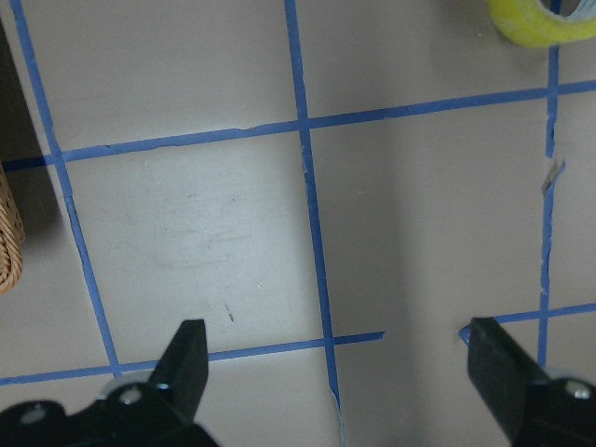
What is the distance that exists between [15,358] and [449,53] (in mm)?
554

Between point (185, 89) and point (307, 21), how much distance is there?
0.128 meters

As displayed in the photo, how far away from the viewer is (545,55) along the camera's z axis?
40.8cm

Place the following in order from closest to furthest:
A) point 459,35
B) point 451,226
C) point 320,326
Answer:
point 459,35
point 451,226
point 320,326

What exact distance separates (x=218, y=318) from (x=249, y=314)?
3.4cm

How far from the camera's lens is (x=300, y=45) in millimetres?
399

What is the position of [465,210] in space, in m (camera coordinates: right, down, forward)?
(0.164, -0.011, 0.448)

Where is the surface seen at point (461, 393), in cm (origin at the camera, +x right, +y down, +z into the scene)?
(18.3, 20.2, 51.2)

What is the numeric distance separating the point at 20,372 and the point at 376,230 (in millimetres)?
427

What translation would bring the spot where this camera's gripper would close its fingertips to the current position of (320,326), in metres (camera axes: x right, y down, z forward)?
(0.005, 0.077, 0.323)

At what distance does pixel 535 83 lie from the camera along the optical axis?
414 millimetres

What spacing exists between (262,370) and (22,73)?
38.3cm

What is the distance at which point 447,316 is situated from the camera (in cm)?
48.2

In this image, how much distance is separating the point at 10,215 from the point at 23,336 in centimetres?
16.4

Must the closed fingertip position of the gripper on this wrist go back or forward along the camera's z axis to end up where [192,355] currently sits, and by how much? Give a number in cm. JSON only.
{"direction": "back", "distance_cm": 3.3}

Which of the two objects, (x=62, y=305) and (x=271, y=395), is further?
(x=271, y=395)

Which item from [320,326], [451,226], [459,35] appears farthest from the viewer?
[320,326]

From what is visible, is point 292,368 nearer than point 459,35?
No

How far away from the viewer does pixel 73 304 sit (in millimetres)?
465

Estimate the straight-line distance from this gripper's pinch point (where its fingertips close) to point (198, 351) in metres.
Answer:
0.051

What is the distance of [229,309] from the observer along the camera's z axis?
473 mm

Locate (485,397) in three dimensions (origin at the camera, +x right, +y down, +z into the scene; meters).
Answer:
(0.054, 0.053, 0.131)

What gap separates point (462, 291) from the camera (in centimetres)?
47.4

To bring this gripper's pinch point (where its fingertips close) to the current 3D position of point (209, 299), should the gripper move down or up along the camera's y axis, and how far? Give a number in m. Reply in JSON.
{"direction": "down", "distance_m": 0.045}

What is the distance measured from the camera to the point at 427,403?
51.5cm

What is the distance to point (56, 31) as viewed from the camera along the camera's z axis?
0.389 m

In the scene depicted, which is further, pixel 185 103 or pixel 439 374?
pixel 439 374
